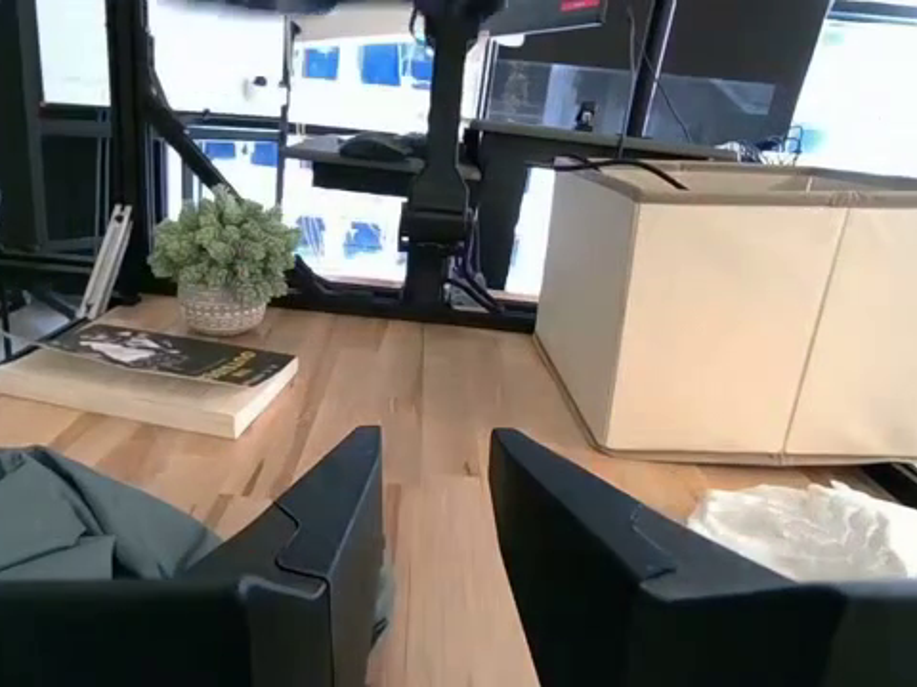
[request] Would pulling the white garment seen at (x=810, y=525) to the right bring it closer to the centre of the photo?
[A] no
[B] yes
[reply] A
[request] Where would you grab the white garment seen at (x=810, y=525), its right or left side, to pull it out toward the nearest side edge of the image?
[A] left
[B] right
[reply] B
[request] Is a small rightward camera yaw a good way to centre the fabric bin seen at (x=753, y=304)?
[A] yes
[B] no
[reply] A
